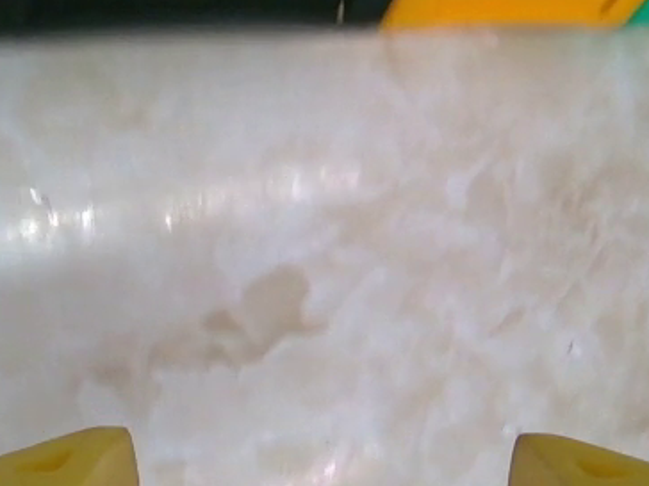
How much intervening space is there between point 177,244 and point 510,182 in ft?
0.478

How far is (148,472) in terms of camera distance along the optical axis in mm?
219

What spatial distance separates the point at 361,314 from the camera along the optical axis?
0.257m

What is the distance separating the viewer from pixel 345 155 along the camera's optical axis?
0.249m

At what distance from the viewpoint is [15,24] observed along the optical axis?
159 mm

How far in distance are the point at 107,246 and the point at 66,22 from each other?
0.068 metres

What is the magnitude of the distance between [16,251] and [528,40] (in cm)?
21.7

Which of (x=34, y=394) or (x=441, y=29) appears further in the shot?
(x=441, y=29)

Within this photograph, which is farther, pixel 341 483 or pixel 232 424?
pixel 341 483

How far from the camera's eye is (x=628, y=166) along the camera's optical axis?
33.2cm

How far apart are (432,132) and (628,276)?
13.7 centimetres

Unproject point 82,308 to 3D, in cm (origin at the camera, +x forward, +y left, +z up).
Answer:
(20.5, 7.1, -1.9)

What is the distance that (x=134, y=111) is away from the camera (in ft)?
0.686

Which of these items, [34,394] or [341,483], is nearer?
[34,394]

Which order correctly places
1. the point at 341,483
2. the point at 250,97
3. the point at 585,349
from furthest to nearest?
the point at 585,349, the point at 341,483, the point at 250,97

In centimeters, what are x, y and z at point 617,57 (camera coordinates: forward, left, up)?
(32.4, -13.7, 8.7)

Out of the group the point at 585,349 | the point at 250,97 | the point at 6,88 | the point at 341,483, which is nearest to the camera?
the point at 6,88

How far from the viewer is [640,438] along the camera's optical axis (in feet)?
1.143

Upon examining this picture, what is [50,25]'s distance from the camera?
0.165m

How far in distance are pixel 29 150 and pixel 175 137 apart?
4.3cm

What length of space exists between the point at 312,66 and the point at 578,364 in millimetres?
185

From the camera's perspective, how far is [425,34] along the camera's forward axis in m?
0.264

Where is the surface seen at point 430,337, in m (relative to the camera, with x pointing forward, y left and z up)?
(0.275, -0.041, -0.036)
